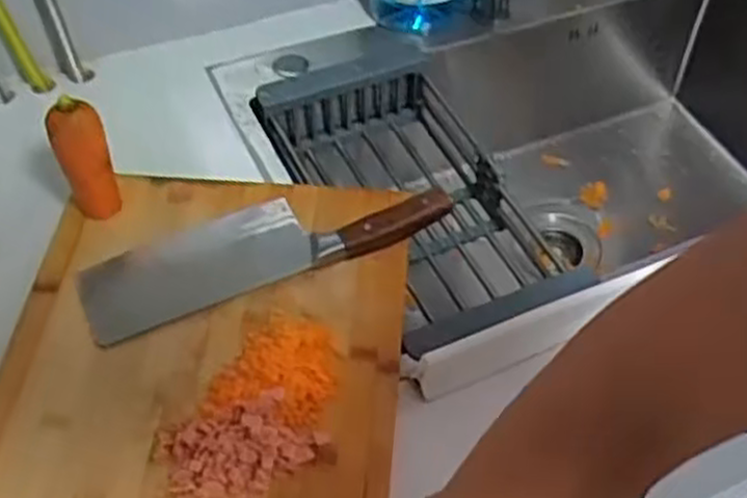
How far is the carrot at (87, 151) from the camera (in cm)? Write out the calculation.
Edge pixels: (65, 96), (100, 220)
Actual size ≈ 11.0 cm
Size in pixels = √((100 − 65)² + (220 − 96)²) = 129 px
Focal length ≈ 830 px
Distance from the camera = focal length × actual size / size in pixels = 830 × 11.0 / 129 = 70.8 cm
